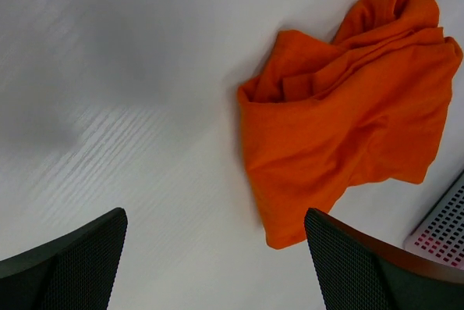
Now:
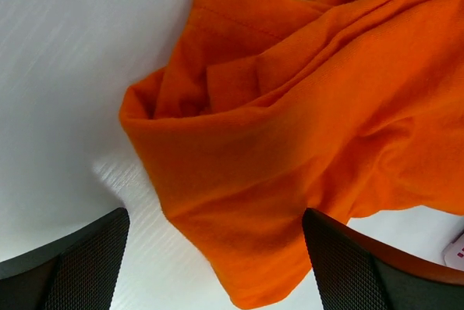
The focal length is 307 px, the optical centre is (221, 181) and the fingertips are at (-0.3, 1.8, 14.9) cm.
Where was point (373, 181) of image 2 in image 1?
[364, 159]
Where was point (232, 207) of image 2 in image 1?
[287, 164]
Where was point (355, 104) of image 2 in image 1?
[359, 104]
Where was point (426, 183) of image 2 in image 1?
[395, 161]
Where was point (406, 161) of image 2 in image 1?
[384, 145]
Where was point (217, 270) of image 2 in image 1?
[267, 211]
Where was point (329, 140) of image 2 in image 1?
[344, 125]
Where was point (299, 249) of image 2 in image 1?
[320, 198]
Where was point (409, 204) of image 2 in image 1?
[384, 176]
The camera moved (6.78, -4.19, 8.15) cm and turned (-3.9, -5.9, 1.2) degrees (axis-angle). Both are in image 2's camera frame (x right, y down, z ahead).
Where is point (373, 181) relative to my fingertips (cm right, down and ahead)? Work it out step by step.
Same point in image 1: (364, 159)
Lens distortion: small
With the camera's turn undone = (364, 159) rotated by (3.9, 5.9, -1.2) degrees = (405, 132)
Disparity in y = 132 − 181 = -49 px
Pixels from centre = 132 − 181 = -49 px
Depth = (focal length × move down − pixels from centre × move ahead) / disparity = (307 × (-4.19) − (-49) × 8.15) / (-49) = (-1286.33 − (-399.35)) / (-49) = -886.98 / (-49) = 18.1 cm
Right of the camera = (x − centre x) × depth / focal length = (373 − 221) × 18.1 / 307 = 9.0 cm
Down from the camera = (y − centre y) × depth / focal length = (181 − 181) × 18.1 / 307 = 0.0 cm
From the fingertips = (right, down, depth) − fingertips = (9.0, 0.0, 18.1) − (-0.3, 1.8, 14.9) = (9.3, -1.8, 3.2) cm
Between the fingers? no
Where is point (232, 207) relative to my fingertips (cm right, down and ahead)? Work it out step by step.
Same point in image 1: (287, 164)
Lens distortion: small
With the camera's turn undone = (287, 164) rotated by (3.9, 5.9, -1.2) degrees = (321, 140)
Disparity in x = 321 − 232 = 89 px
Pixels from centre = 321 − 221 = 100 px
Depth = (focal length × move right − pixels from centre × move ahead) / disparity = (307 × 6.78 − 100 × 8.15) / 89 = (2081.46 − 815) / 89 = 1266.46 / 89 = 14.2 cm
Right of the camera = (x − centre x) × depth / focal length = (232 − 221) × 14.2 / 307 = 0.5 cm
Down from the camera = (y − centre y) × depth / focal length = (207 − 181) × 14.2 / 307 = 1.2 cm
From the fingertips = (right, down, depth) − fingertips = (0.5, 1.2, 14.2) − (-0.3, 1.8, 14.9) = (0.8, -0.6, -0.7) cm
Between the fingers? yes
